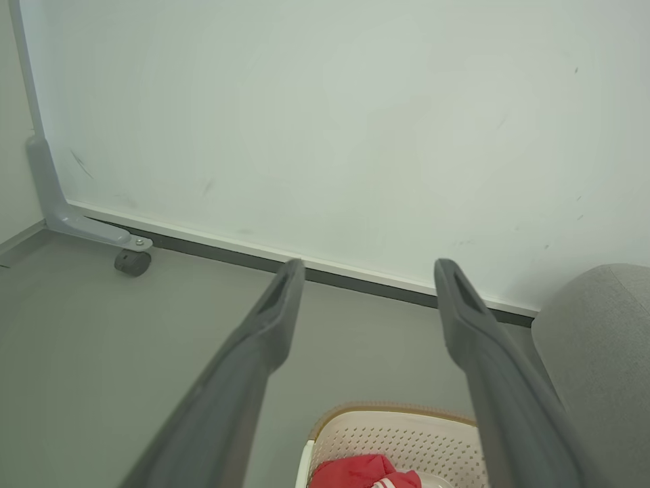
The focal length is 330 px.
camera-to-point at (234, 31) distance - 55.0 centimetres
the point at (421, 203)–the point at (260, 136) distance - 34.1 centimetres
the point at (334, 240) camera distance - 73.5 centimetres
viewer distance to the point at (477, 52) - 51.5 centimetres
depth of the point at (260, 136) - 63.4 centimetres
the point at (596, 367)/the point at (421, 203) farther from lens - the point at (421, 203)
